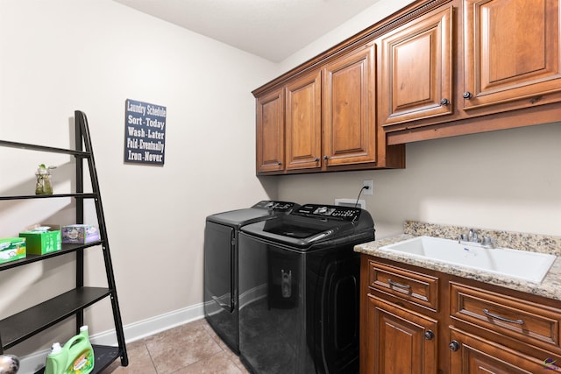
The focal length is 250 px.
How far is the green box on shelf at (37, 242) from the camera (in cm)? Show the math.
Endpoints: (19, 236), (61, 236)
Real size ≈ 23.9 cm
Size in pixels = 61 − 19 = 42 px
Distance = focal length × real size / size in pixels = 250 × 23.9 / 42 = 142.3 cm
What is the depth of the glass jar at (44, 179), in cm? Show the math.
Endpoints: (43, 164), (43, 195)
Real size ≈ 18.6 cm
Size in pixels = 195 − 164 = 31 px
Distance = focal length × real size / size in pixels = 250 × 18.6 / 31 = 150.0 cm
